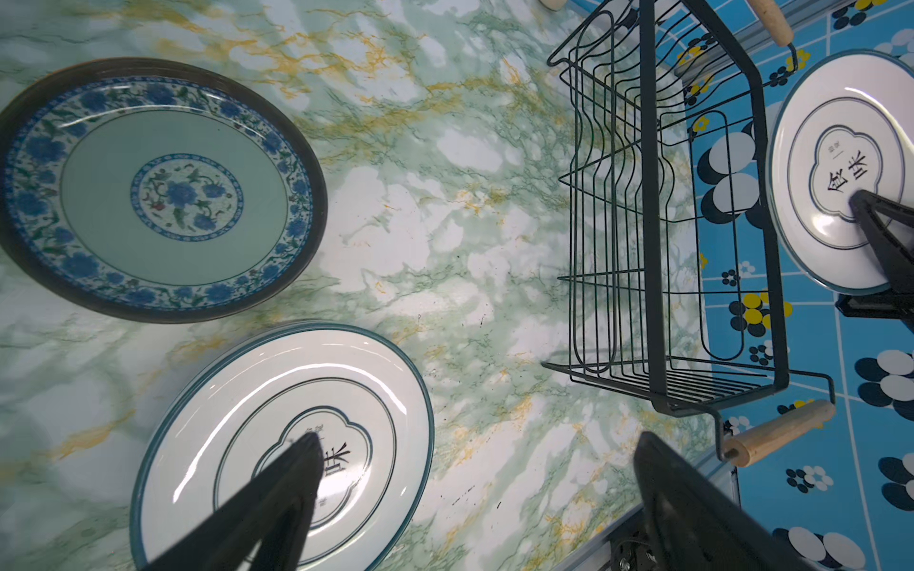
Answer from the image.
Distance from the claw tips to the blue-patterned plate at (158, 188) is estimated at 23.7 centimetres.
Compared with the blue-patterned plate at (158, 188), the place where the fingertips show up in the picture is lower.
